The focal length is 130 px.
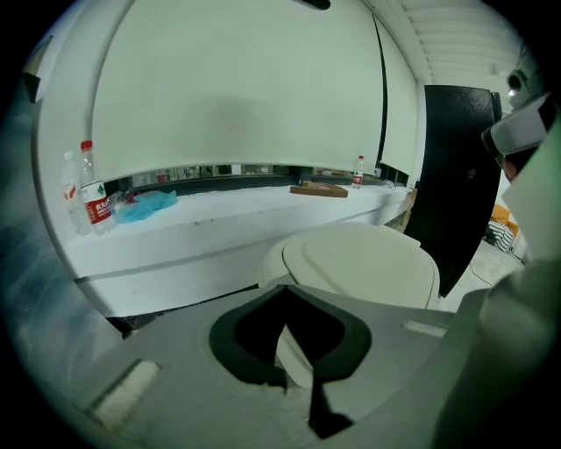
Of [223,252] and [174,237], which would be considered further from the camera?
[223,252]

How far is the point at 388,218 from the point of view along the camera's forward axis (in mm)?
1113

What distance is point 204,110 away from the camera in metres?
0.320

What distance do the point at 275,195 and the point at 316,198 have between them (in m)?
0.156

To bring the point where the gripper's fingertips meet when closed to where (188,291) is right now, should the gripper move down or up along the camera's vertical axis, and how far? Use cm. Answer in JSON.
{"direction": "down", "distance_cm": 16.2}

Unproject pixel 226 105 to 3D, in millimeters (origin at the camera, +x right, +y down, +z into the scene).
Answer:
(-190, -397, 346)

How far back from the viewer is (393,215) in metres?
1.179

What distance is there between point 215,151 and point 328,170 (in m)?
0.720

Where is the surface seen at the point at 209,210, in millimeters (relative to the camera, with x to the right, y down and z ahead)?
(-192, -28, 326)

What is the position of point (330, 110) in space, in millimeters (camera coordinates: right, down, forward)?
(251, -578, 549)

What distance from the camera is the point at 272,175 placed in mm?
636

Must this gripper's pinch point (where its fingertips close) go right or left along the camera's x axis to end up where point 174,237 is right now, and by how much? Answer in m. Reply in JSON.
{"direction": "left", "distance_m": 0.252}

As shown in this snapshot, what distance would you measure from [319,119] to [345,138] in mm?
245

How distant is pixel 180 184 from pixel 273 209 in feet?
1.354

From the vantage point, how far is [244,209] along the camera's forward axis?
1.151 feet

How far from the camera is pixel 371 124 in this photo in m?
0.751

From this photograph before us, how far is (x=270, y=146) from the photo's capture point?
1.598 ft

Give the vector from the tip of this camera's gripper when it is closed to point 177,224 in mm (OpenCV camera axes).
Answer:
(-240, -45, 138)

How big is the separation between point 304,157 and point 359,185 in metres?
0.510

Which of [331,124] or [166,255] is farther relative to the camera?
[331,124]

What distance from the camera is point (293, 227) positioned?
42.4cm

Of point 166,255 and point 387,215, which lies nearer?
point 166,255

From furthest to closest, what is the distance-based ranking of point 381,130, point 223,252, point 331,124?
point 381,130, point 331,124, point 223,252

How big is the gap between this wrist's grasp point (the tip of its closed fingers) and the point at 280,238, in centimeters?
30.5

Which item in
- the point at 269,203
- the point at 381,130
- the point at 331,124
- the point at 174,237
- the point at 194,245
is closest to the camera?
the point at 174,237

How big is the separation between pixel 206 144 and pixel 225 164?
96 mm

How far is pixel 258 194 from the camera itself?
500 millimetres
